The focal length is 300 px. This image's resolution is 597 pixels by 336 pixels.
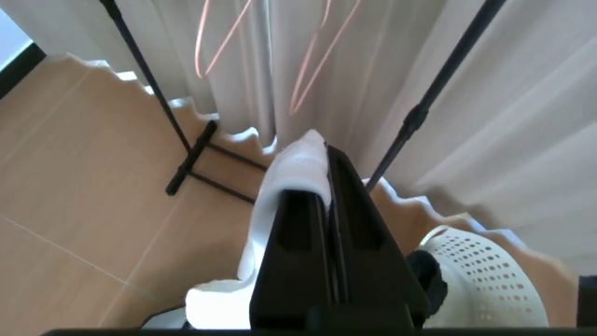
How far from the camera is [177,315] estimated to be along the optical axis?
94.2 centimetres

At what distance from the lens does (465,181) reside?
1.090 meters

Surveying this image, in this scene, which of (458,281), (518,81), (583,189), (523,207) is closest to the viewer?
(518,81)

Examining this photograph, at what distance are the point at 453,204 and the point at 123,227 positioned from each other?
4.564 ft

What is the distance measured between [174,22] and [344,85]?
0.595 meters

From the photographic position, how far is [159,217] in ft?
4.336

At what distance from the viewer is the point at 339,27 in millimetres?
725

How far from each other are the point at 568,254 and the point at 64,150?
224.4 centimetres

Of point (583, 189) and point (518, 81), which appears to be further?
point (583, 189)

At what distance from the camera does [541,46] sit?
0.570 m

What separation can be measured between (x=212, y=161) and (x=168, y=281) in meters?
0.553

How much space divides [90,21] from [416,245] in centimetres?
168.7

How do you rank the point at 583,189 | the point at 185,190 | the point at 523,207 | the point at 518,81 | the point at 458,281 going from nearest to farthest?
the point at 518,81, the point at 583,189, the point at 523,207, the point at 458,281, the point at 185,190

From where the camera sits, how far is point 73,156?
4.668 ft

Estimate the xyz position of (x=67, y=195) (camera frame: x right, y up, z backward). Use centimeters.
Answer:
(-103.2, -12.0, -134.3)

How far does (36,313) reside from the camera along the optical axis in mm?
1145

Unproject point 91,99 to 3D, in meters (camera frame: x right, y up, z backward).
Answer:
(-1.075, 0.362, -1.565)

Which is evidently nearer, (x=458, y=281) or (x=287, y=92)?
(x=287, y=92)

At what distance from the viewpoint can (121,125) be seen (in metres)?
1.503

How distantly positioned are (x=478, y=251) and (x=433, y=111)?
53.3 centimetres

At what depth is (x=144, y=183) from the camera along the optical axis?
1.382m

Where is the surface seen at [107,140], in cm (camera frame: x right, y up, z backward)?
(-92.7, 13.8, -146.7)

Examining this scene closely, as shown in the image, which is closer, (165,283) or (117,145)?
(165,283)
